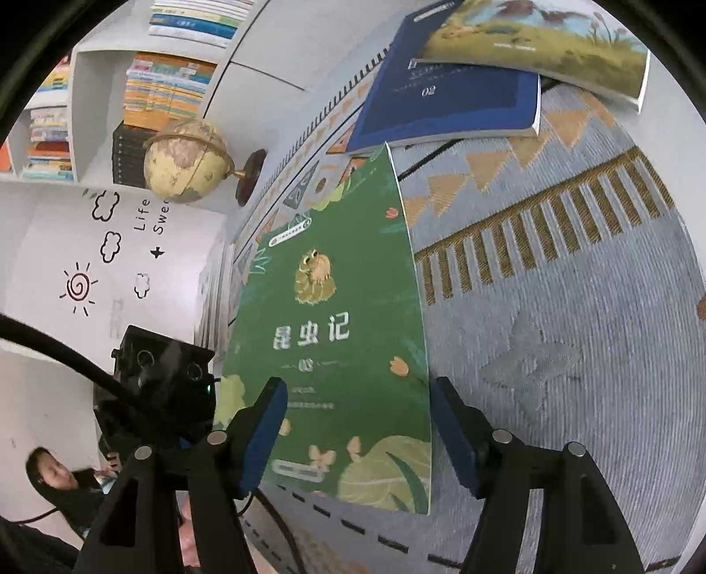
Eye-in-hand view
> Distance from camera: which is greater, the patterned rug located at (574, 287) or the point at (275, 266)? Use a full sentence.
Ranking the patterned rug located at (574, 287) and the point at (275, 266) by depth, the farther comes out as the point at (275, 266).
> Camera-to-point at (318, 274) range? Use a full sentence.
From the lens, the point at (318, 274) is about 19.8 cm away.
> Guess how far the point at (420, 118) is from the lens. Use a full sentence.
The point at (420, 118) appears at a camera distance of 14.3 cm.
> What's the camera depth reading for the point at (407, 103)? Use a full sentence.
Seen from the camera, the point at (407, 103) lies at a depth of 15.3 cm.
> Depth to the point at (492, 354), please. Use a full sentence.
As far as I can tell, the point at (492, 354) is 10.3 cm from the camera.
